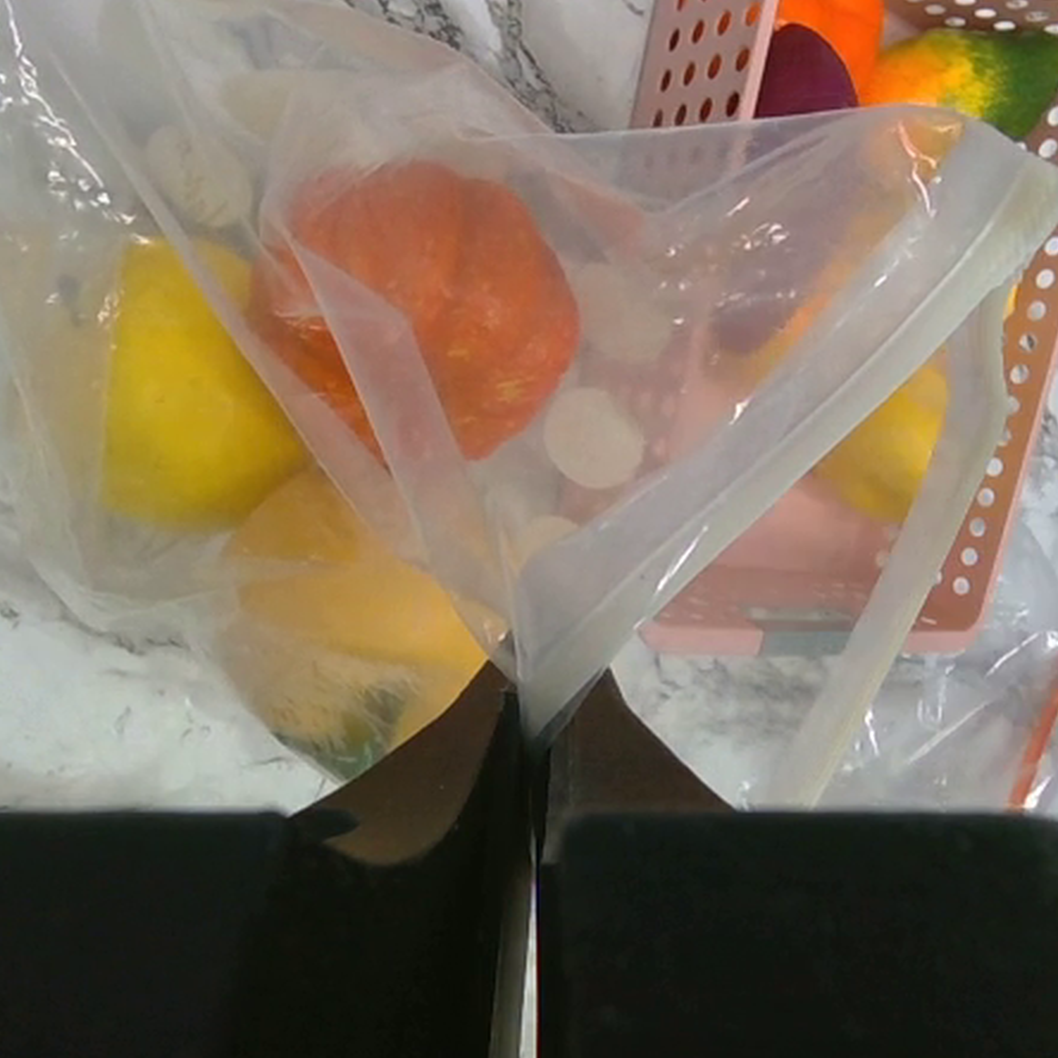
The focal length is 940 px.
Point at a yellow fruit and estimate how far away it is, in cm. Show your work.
Pixel: (198, 444)
Endpoints: (106, 435), (237, 349)
Apparent span = √((237 − 106)² + (435 − 349)²) = 157 px
Actual span ≈ 3.8 cm
Distance from the camera = focal length × actual span / apparent span = 940 × 3.8 / 157 = 22.8 cm
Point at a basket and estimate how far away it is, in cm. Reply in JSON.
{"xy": [756, 601], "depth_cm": 40.0}
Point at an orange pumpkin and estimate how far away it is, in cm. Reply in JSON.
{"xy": [480, 332], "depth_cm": 22.2}
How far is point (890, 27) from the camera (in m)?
0.415
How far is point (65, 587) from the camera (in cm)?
30.6
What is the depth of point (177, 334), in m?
0.226
